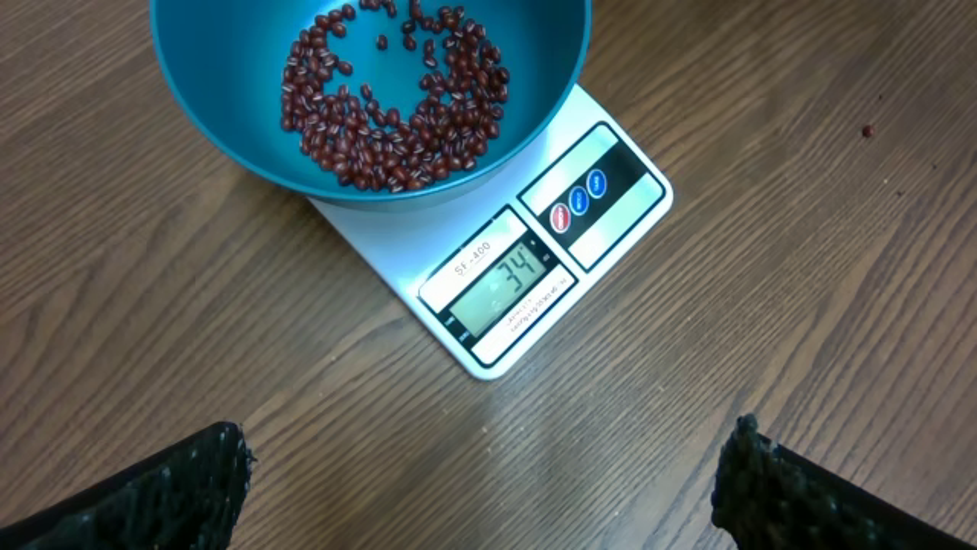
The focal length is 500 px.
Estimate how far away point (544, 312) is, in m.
0.26
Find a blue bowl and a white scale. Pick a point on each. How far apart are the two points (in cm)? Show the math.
Blue bowl: at (225, 38), depth ~ 21.6 cm
White scale: at (490, 258), depth ~ 25.7 cm
Gap across the image ~ 15.1 cm
Depth gap = 25.7 - 21.6 = 4.1 cm
Distance = sqrt(gap across the image**2 + depth gap**2) = sqrt(15.1**2 + 4.1**2) = 15.6 cm
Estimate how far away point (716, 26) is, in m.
0.32
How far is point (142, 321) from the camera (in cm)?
25.7
